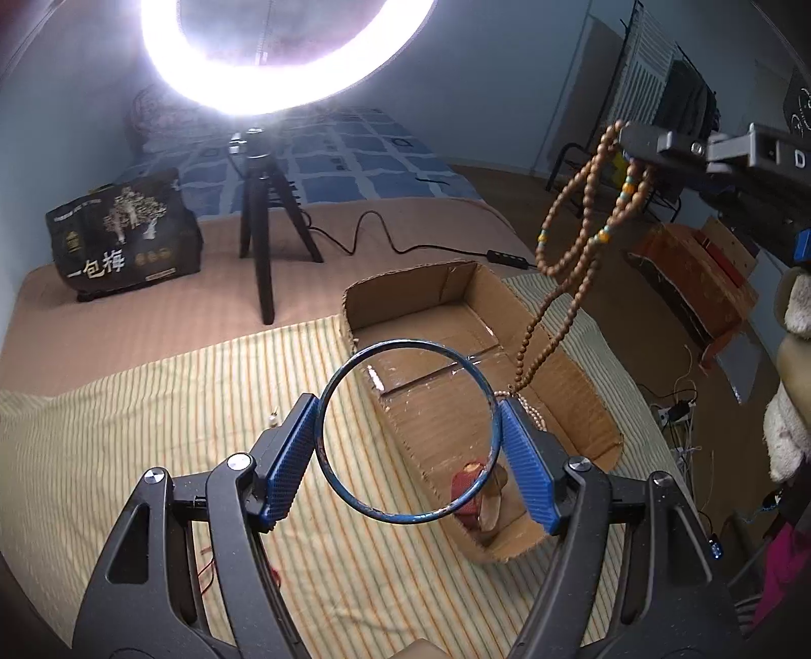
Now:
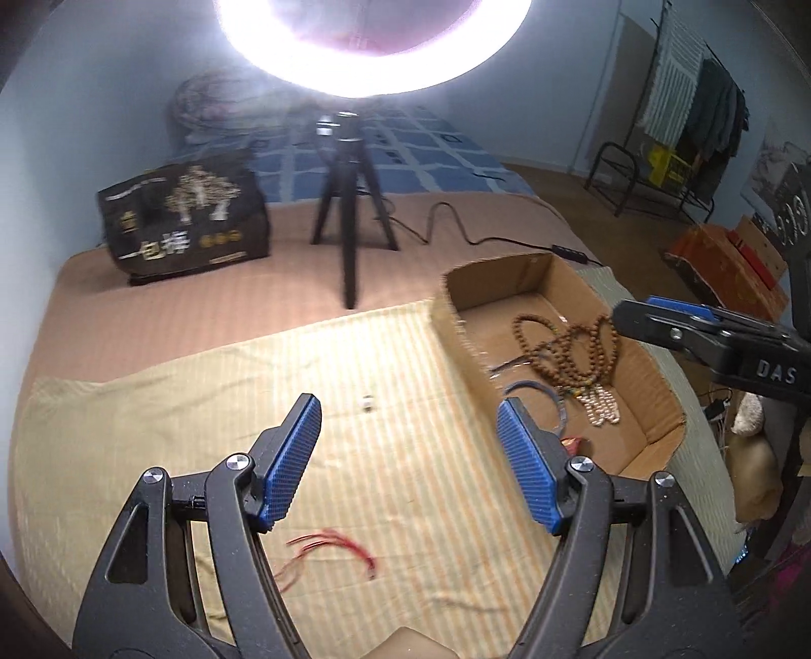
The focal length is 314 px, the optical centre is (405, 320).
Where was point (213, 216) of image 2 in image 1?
[145, 235]
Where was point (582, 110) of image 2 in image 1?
[545, 112]
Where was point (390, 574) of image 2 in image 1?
[292, 587]
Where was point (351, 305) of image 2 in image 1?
[268, 320]
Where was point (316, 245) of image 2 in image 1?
[243, 258]
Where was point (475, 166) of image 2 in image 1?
[420, 170]
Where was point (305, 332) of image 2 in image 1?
[221, 348]
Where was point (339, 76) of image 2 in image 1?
[242, 94]
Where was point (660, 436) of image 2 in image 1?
[595, 456]
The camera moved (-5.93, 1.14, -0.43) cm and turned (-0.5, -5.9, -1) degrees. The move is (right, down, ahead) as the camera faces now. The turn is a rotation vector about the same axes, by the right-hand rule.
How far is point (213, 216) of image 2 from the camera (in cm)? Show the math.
Same point in image 1: (145, 235)
Lens distortion: too large to triangulate
Estimated depth: about 31.2 cm
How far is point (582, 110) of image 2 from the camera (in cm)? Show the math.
Same point in image 1: (545, 112)
Lens distortion: too large to triangulate
Estimated depth: about 143.0 cm
